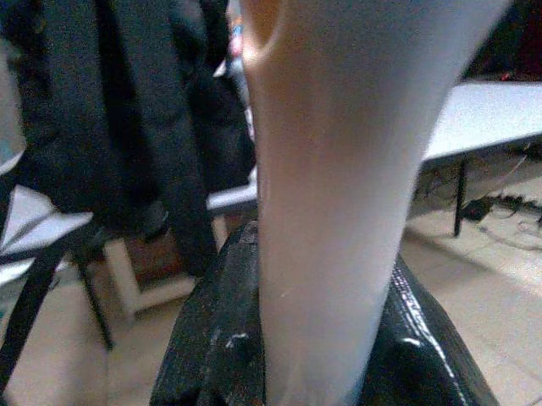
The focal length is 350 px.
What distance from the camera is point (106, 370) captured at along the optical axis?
3.216 ft

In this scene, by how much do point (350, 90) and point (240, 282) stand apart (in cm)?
3.8

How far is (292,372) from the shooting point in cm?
6.1

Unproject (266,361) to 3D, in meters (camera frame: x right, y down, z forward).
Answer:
(-0.001, 0.029, 0.062)

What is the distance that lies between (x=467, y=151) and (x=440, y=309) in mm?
580

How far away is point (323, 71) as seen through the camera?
55 mm

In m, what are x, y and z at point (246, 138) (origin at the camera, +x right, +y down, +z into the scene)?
(-0.036, -0.082, 0.454)

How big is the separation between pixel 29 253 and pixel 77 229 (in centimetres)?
5.2

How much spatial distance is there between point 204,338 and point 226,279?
0.037ft

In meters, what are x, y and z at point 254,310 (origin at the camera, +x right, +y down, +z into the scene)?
(-0.003, 0.019, 0.059)

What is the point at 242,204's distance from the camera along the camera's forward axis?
0.446 meters

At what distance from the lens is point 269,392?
6.4cm

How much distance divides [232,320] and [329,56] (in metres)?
0.045

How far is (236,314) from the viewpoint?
0.058 metres

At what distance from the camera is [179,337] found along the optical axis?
0.059 meters

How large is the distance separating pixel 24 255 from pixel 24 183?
91mm

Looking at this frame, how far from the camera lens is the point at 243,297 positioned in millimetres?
61

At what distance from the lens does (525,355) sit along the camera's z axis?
91.5 cm
